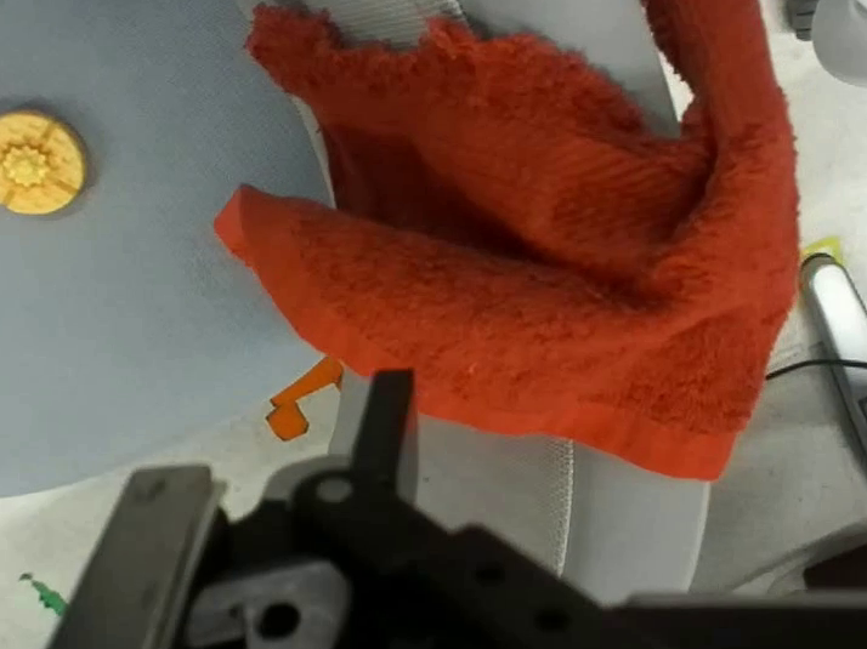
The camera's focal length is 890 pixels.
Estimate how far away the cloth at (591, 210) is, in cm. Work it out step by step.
Real size: about 16.0 cm
Opposite edges: (279, 308), (793, 148)
Size in pixels = sqrt((793 - 279)^2 + (308 - 148)^2) = 538 px
Distance from the camera = focal length * real size / size in pixels = 890 * 16.0 / 538 = 26.5 cm
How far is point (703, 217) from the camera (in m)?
0.234
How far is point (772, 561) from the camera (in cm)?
138.6
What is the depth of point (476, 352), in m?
0.255
